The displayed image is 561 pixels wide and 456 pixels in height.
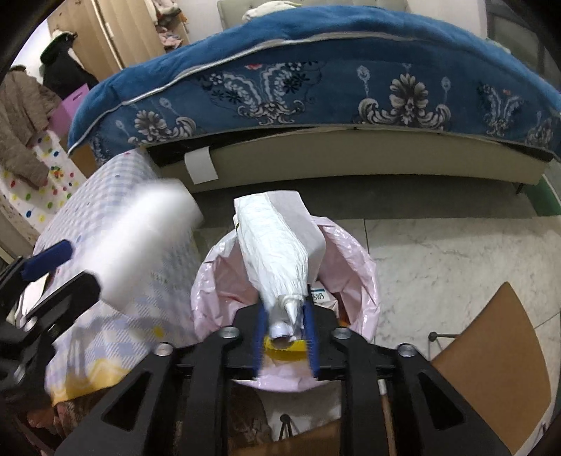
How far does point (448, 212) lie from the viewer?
595 millimetres

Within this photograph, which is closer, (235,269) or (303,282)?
(303,282)

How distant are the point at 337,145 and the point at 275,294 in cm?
48.7

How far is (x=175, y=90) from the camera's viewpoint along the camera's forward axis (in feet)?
1.105

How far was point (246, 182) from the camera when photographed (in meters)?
0.616

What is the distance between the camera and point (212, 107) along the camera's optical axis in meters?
0.384

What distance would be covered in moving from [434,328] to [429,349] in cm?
5.9

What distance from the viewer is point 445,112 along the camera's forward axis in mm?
320

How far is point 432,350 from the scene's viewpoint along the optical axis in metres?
0.397

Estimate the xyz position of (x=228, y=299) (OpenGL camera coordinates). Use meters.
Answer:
(-0.094, -0.102, -0.348)

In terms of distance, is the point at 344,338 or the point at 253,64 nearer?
the point at 344,338

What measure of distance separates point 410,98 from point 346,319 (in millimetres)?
466

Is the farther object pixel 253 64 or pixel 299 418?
pixel 299 418

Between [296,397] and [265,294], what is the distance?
1.563ft

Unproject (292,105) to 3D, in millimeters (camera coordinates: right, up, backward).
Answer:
(18, 270, -380)

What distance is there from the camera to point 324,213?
2.280 feet

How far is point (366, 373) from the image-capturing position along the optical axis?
0.179 feet

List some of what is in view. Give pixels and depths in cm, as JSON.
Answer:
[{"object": "white bag", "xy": [277, 248], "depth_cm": 12.2}]
